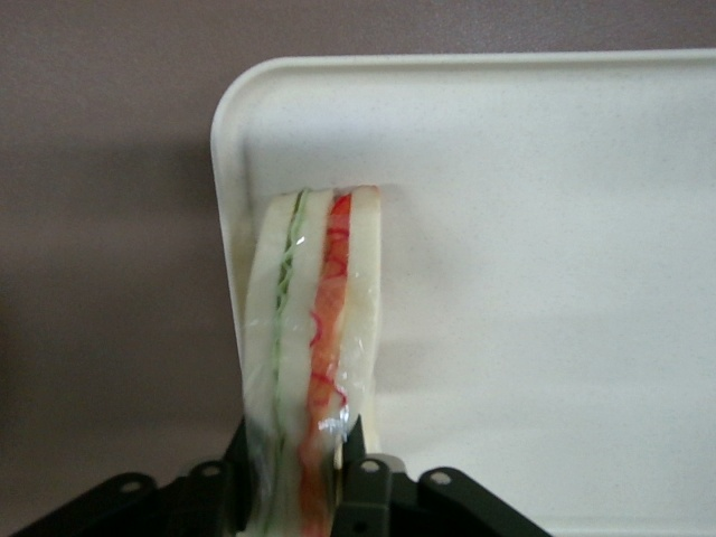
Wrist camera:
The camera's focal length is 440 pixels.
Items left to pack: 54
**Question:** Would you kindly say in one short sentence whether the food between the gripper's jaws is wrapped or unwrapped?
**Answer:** It is wrapped in clear plastic.

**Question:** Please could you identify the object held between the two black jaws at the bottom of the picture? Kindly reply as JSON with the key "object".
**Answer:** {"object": "sandwich"}

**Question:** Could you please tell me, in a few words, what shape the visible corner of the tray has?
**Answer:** Rounded

**Question:** How far off is point x=584, y=48 from whoever took this picture, in cm?
**Answer:** 17.5 cm

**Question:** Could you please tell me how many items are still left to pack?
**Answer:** 54 items

**Question:** So how far away from us is the sandwich at pixel x=319, y=337 in this picture, in cm?
**Answer:** 13.1 cm

